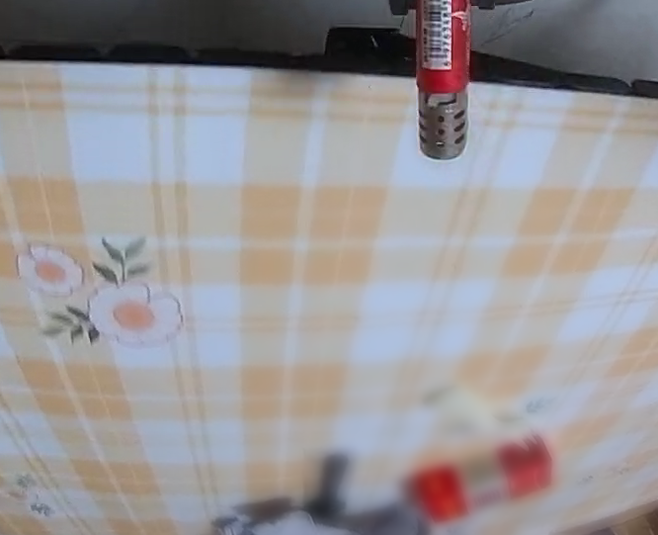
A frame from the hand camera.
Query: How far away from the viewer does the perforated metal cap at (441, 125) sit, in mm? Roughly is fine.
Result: 119
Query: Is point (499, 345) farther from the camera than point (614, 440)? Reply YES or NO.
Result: NO.
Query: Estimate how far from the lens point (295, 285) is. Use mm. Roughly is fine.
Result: 235
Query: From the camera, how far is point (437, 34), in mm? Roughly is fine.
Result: 106
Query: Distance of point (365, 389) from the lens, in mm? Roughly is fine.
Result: 298
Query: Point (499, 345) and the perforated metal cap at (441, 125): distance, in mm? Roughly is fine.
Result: 192
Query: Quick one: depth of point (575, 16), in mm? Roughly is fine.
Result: 685
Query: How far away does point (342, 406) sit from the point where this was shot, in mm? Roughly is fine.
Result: 308
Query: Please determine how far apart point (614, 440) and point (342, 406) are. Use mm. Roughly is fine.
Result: 254
